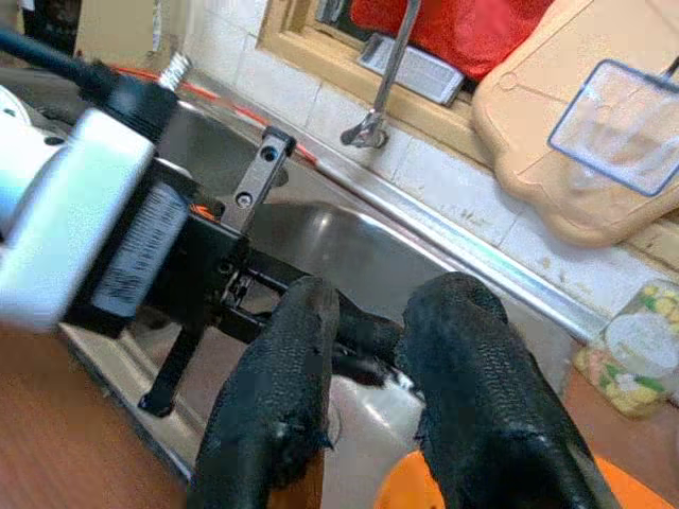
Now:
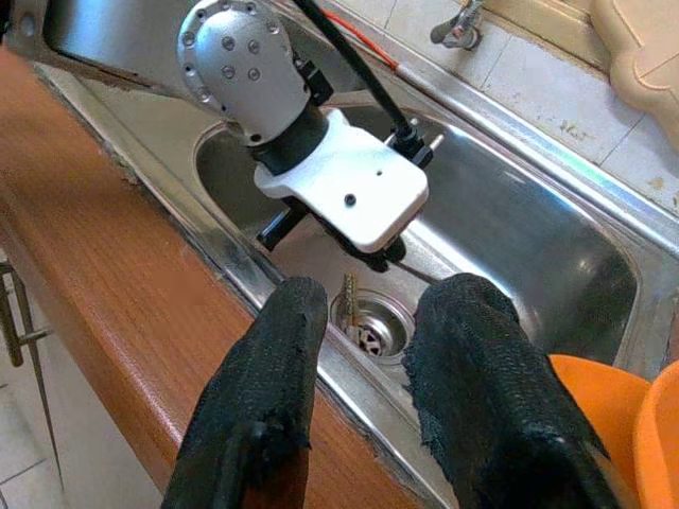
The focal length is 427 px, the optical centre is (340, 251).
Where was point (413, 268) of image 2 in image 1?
hidden
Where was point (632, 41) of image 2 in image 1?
[507, 146]
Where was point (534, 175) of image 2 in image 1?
[440, 259]
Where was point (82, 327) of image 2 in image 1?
out of view
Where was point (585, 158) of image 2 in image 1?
[484, 241]
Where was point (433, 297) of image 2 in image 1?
on the gripper
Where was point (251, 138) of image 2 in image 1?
moved
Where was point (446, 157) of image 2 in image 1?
[362, 244]
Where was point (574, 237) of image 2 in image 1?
hidden
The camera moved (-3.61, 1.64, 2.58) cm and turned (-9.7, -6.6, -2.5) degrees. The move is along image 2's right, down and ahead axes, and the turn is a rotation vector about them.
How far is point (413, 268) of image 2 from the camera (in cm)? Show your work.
In image 1: hidden, so can't triangulate
Estimated depth ≈ 54.4 cm
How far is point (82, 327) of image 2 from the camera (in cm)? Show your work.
In image 1: out of view, so can't triangulate
Estimated depth ≈ 18.6 cm
